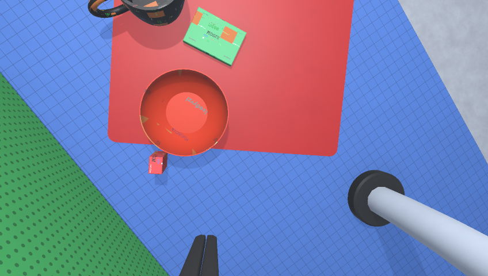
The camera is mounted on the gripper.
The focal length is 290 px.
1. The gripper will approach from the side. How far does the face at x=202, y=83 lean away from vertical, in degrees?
33
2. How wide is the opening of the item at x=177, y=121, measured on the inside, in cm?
11.1
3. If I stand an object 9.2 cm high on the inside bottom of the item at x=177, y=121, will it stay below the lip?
No
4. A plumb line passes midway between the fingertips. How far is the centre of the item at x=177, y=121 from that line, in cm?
6.5
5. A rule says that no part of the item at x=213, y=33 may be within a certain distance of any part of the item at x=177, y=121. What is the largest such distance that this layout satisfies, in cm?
4.3
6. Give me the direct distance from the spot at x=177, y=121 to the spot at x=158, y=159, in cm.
7.0
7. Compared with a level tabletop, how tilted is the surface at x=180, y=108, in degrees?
0
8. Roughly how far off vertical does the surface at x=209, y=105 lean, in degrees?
47
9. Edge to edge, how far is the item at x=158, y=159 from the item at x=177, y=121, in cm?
0.8
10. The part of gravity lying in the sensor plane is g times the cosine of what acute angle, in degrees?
80
